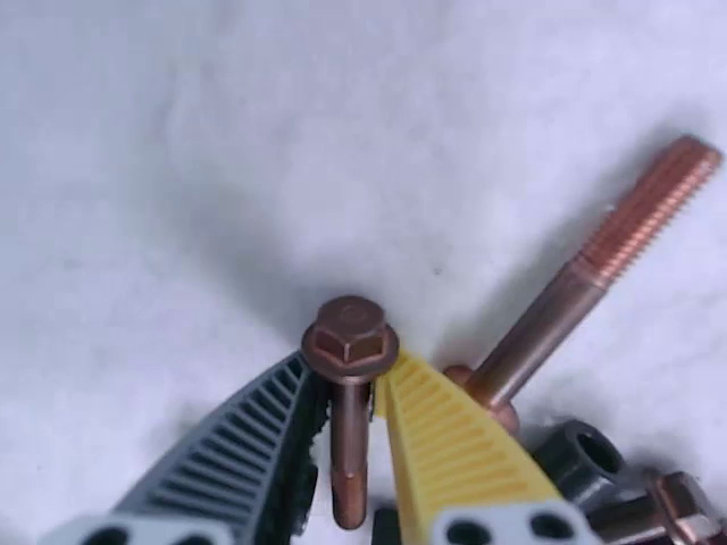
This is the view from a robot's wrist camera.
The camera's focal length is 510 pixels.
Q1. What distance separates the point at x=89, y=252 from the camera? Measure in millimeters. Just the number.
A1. 115

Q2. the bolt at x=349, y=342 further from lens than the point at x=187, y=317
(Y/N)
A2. N

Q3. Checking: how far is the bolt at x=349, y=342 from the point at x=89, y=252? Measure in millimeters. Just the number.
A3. 63

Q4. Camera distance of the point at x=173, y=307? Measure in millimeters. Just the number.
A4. 120

